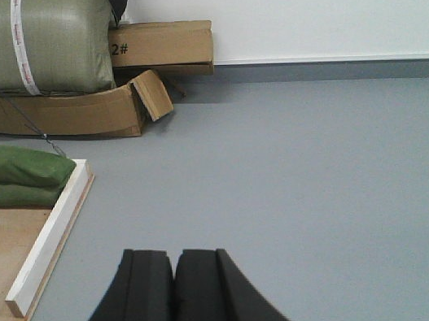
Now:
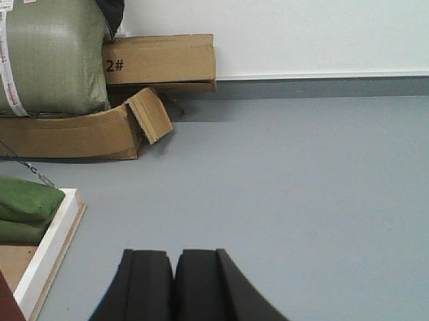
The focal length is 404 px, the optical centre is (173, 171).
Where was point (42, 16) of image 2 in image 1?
[54, 2]
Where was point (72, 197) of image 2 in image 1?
[83, 166]
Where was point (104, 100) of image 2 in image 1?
[110, 79]
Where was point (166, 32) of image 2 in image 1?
[167, 19]
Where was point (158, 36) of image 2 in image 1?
[160, 23]
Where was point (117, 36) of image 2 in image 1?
[121, 22]
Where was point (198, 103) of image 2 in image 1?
[197, 87]
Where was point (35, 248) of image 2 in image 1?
[50, 210]
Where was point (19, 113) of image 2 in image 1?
[32, 92]
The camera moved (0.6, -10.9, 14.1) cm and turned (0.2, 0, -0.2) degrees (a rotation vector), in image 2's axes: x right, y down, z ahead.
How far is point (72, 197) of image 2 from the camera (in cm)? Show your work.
Same point in image 1: (83, 166)
Lens distortion: small
Without the rotation = (83, 166) rotated by (-0.2, 0, 0.2) degrees = (83, 167)
Disparity in y = 167 - 197 = -30 px
Pixels from centre = 167 - 171 = -4 px
Depth = (focal length · move down - pixels from centre · move ahead) / disparity = (404 · (-10.9) - (-4) · 14.1) / (-30) = (-4403.6 - (-56.4)) / (-30) = -4347.2 / (-30) = 144.9 cm
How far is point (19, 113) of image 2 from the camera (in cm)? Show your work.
Same point in image 1: (32, 92)
Lens distortion: small
Without the rotation = (32, 92) rotated by (-0.2, 0, 0.2) degrees = (32, 93)
Disparity in y = 93 - 113 = -20 px
Pixels from centre = 93 - 171 = -78 px
Depth = (focal length · move down - pixels from centre · move ahead) / disparity = (404 · (-10.9) - (-78) · 14.1) / (-20) = (-4403.6 - (-1099.8)) / (-20) = -3303.8 / (-20) = 165.2 cm
